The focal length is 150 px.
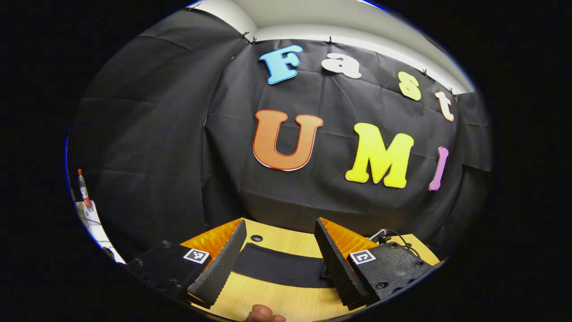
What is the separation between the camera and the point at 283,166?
60.3 centimetres

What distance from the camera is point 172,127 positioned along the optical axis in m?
0.49

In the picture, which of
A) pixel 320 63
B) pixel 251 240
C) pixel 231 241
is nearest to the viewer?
pixel 231 241

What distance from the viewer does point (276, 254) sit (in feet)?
1.28

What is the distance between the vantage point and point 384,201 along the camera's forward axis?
20.83 inches

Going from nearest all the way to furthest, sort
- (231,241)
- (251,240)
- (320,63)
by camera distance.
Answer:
1. (231,241)
2. (251,240)
3. (320,63)

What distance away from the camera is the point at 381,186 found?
536 mm

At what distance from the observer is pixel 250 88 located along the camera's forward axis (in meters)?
0.67

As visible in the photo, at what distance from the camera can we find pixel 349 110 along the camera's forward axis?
0.58 meters

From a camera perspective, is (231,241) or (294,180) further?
(294,180)

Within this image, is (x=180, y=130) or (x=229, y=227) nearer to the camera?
(x=229, y=227)

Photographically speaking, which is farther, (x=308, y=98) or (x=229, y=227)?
(x=308, y=98)

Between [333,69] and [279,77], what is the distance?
31.4 cm

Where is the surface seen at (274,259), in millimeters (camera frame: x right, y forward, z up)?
(-34, 367, -351)

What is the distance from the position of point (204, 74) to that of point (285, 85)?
0.48 meters

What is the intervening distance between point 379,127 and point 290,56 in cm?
70.5

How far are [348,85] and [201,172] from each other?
926 millimetres

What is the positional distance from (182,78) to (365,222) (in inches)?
47.51

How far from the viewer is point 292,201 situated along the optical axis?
1.962 feet

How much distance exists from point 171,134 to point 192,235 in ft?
1.97

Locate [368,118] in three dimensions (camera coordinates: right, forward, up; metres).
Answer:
(0.393, 0.562, 0.240)

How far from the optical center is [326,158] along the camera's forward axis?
1.910 ft

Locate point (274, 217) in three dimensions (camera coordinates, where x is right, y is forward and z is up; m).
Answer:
(-0.048, 0.623, -0.286)
